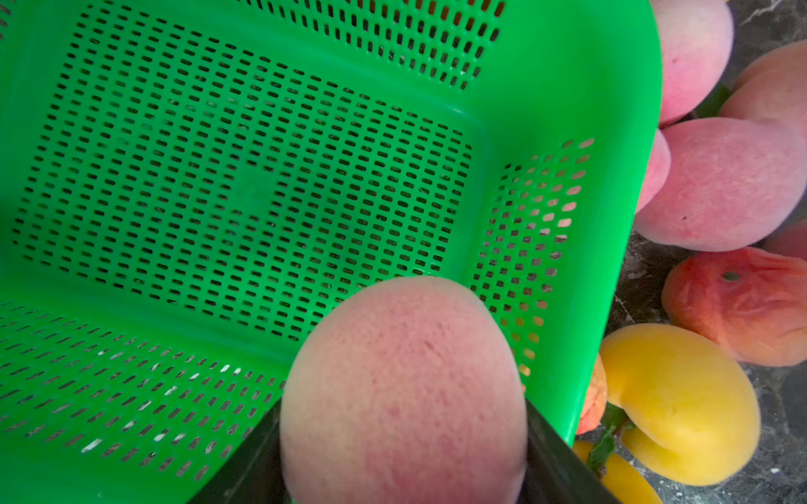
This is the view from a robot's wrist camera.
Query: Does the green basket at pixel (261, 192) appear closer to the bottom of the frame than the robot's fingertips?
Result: No
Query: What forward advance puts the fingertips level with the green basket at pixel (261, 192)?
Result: About 12.5 cm
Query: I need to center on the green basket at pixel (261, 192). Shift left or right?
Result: Left
